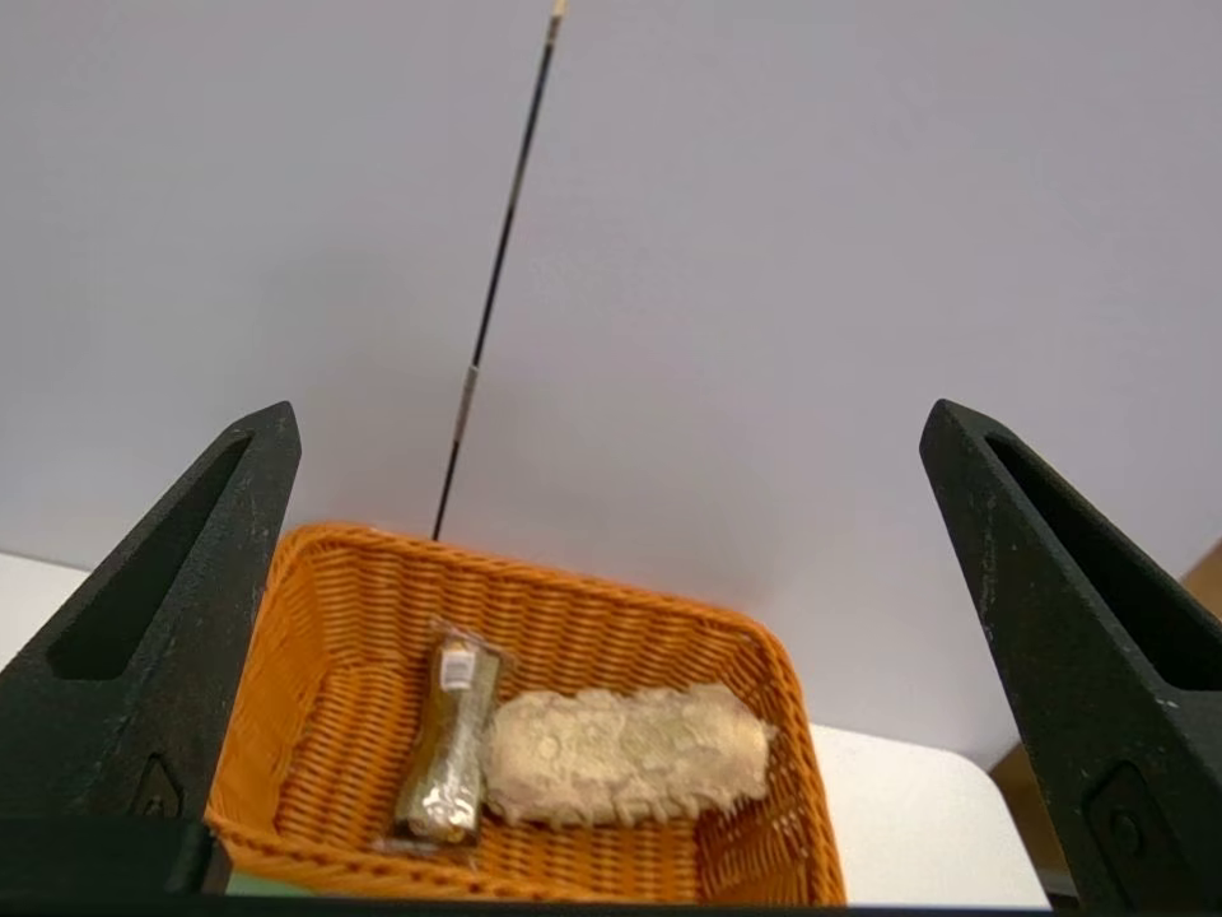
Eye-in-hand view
[request] From the image, estimate how long the pale crumbly pastry really is. Answer in cm. Format: JSON
[reply] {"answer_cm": 14}
[request] Could you estimate how far the wrapped snack bar is from the camera (cm)? Format: JSON
[reply] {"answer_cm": 42}
[request] Can I get the width of the pale crumbly pastry (cm)? Format: JSON
[reply] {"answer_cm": 7}
[request] I'd like the distance from the camera to the pale crumbly pastry. Answer in cm. Format: JSON
[reply] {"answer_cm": 42}
